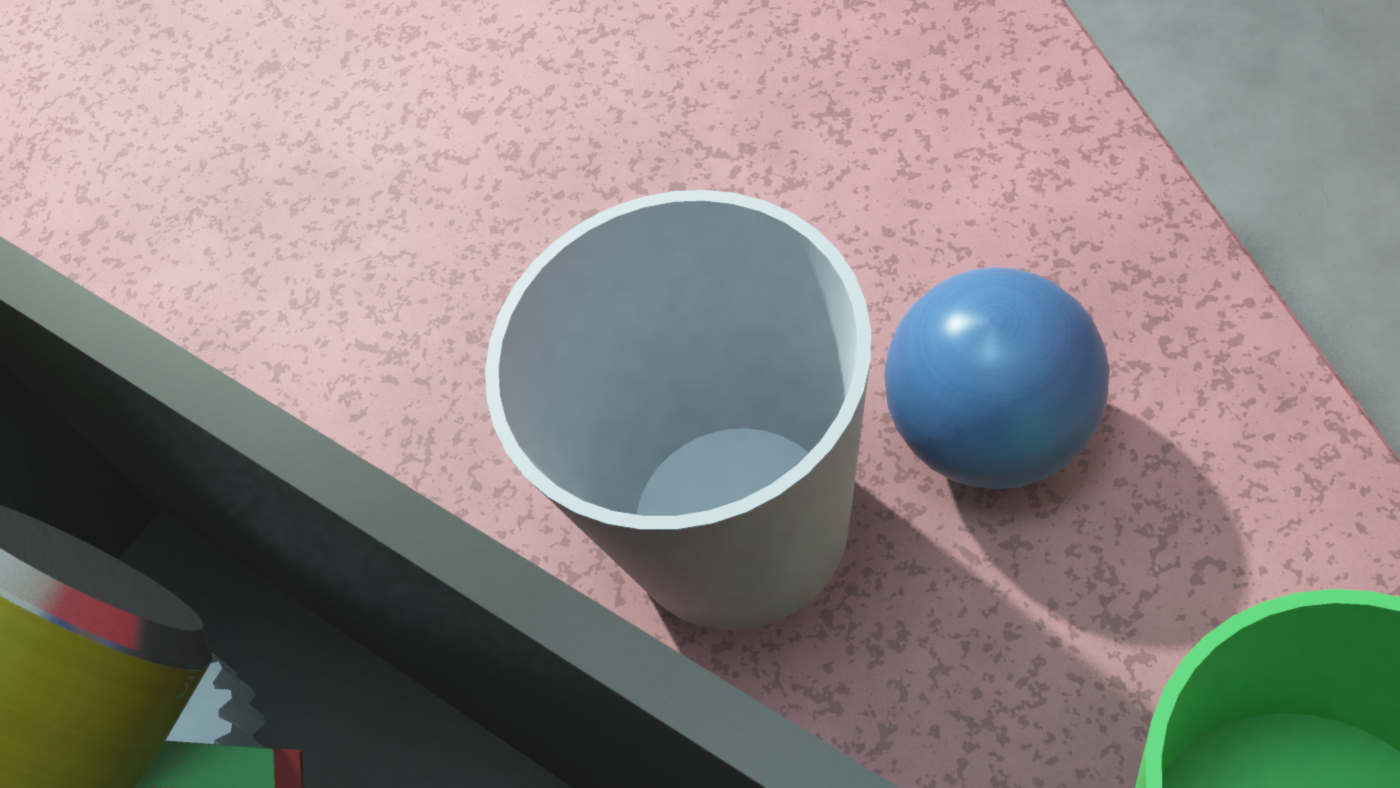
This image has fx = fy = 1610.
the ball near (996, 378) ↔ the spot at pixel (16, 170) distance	349 millimeters
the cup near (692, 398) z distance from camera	434 millimeters
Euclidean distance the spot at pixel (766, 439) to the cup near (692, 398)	25 millimeters
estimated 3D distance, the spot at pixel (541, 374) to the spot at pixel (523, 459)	39 millimeters
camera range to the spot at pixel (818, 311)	382 millimeters
